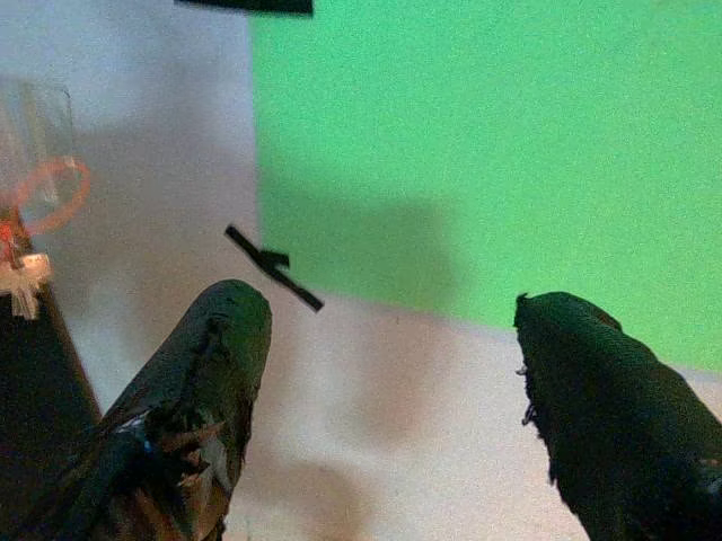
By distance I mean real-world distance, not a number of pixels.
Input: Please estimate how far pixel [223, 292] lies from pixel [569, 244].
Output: 31.8 cm
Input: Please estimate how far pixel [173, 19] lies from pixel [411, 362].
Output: 35.3 cm
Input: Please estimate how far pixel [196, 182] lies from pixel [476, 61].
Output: 25.3 cm
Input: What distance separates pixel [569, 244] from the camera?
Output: 34.7 cm
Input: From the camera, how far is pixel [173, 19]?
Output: 33.6 cm
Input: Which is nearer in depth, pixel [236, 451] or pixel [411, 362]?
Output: pixel [236, 451]
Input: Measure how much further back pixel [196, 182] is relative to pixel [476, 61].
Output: 10.6 cm
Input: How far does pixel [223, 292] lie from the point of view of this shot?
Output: 9.0 cm
